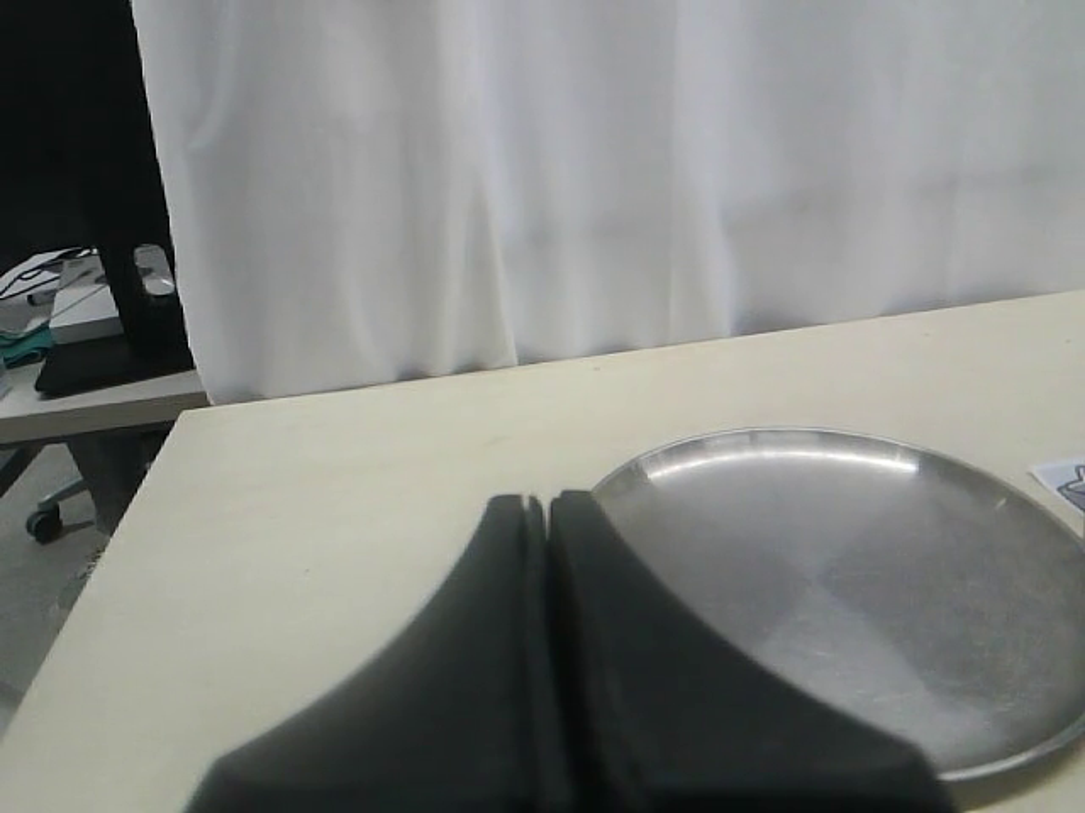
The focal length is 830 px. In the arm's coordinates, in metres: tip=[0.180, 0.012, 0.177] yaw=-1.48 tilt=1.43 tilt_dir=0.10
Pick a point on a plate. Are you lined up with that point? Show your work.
Plate: pixel (848, 559)
Spot straight below the gripper: below the picture
Error right in the picture ≈ 0.148 m
Error up in the picture ≈ 0.246 m
Picture right, in the arm's axes = (cos(yaw), sin(yaw)) = (cos(-1.48), sin(-1.48)) = (0.091, -0.996)
Picture up, in the arm's axes = (-sin(yaw), cos(yaw)) = (0.996, 0.091)
Move = error right × picture right + error up × picture up = 0.148 × (0.091, -0.996) + 0.246 × (0.996, 0.091) = (0.258, -0.125) m
Goal = tip + move = (0.180, 0.012) + (0.258, -0.125) = (0.438, -0.113) m
Distance to move = √(0.258² + (-0.125)²) = 0.287 m
Lined up (within 0.02 m)? 0.287 ≥ 0.02, so no
